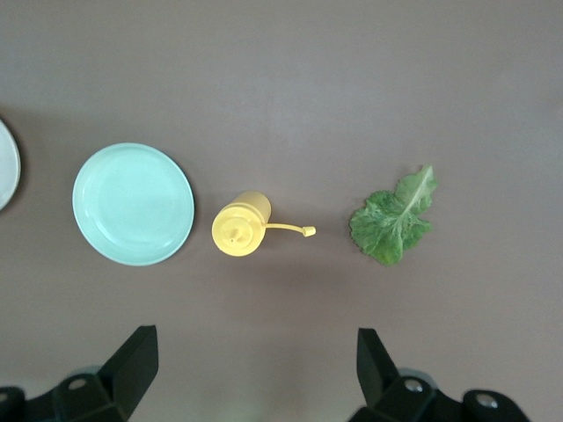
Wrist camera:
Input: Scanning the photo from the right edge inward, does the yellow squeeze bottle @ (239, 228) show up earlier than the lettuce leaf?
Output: no
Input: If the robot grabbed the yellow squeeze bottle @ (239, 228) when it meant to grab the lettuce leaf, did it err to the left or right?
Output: left
